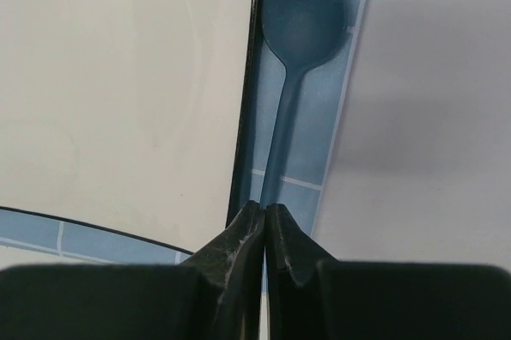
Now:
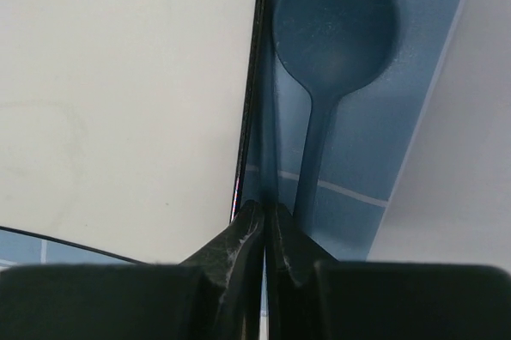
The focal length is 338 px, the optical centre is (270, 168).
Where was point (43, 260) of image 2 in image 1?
[59, 242]
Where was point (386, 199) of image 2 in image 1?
[320, 184]
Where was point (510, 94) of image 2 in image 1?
[400, 104]
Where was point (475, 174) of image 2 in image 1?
[385, 165]
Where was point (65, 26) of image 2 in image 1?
[88, 59]
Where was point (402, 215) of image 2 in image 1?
[335, 198]
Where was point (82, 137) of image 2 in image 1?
[95, 138]
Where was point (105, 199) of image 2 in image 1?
[110, 186]
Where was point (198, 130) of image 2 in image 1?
[179, 132]
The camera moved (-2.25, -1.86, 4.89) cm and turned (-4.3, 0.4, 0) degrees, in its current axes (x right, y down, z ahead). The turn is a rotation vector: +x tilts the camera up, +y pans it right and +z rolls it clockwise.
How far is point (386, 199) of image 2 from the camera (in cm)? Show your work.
Match in image 1: (320, 184)
Lens distortion: small
With the camera's turn undone = (320, 184) rotated by (4.3, -0.4, 0) degrees = (318, 159)
Shift in x = 318 - 386 = -68 px
Pixels from centre = 318 - 270 = 48 px
Depth = (focal length × move right - pixels from centre × move ahead) / shift = (338 × (-2.25) - 48 × 4.89) / (-68) = (-760.5 - 234.72) / (-68) = -995.22 / (-68) = 14.6 cm
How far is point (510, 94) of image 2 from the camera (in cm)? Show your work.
Match in image 1: (400, 104)
Lens distortion: small
With the camera's turn undone = (400, 104) rotated by (4.3, -0.4, 0) degrees = (400, 78)
Shift in x = 400 - 510 = -110 px
Pixels from centre = 400 - 270 = 130 px
Depth = (focal length × move right - pixels from centre × move ahead) / shift = (338 × (-2.25) - 130 × 4.89) / (-110) = (-760.5 - 635.7) / (-110) = -1396.2 / (-110) = 12.7 cm
